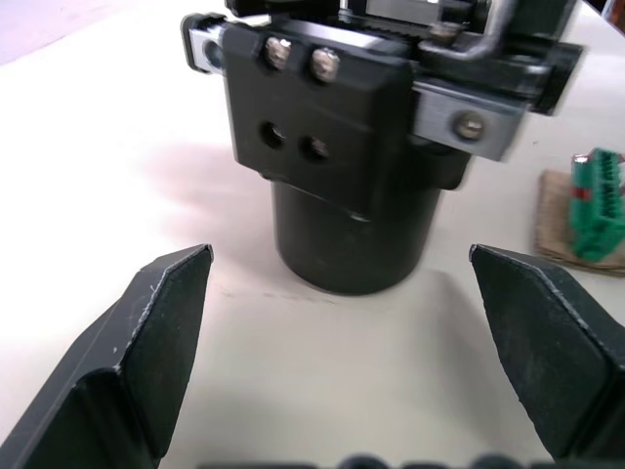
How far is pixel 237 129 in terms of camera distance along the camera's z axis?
8.1 centimetres

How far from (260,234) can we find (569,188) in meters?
0.12

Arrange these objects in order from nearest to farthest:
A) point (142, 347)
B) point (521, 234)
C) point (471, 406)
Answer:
1. point (142, 347)
2. point (471, 406)
3. point (521, 234)

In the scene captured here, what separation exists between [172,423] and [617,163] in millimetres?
156

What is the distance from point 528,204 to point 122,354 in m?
0.14

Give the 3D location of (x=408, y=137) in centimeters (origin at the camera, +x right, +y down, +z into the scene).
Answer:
(1.9, -1.8, 7.4)

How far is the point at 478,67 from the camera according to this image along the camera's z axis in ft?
0.22

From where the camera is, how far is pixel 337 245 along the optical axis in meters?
0.10

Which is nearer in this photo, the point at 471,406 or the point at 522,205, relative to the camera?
the point at 471,406

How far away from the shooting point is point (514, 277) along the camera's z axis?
0.264ft

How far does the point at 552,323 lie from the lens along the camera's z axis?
0.07 m

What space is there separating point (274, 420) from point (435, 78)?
0.257ft

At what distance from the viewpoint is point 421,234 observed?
0.355 ft

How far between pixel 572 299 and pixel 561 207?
0.266ft

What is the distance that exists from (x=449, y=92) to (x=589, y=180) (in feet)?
0.30

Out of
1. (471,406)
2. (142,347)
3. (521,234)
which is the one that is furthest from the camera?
(521,234)

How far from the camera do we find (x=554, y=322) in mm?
67

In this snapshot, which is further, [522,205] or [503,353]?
[522,205]

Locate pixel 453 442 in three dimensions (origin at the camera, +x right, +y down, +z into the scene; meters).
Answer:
(0.030, 0.044, 0.079)

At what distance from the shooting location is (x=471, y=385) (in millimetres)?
88

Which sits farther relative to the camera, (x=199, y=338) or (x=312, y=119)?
(x=199, y=338)

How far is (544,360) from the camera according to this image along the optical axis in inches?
2.72

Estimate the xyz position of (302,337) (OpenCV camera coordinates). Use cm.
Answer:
(-0.2, 2.8, 10.2)
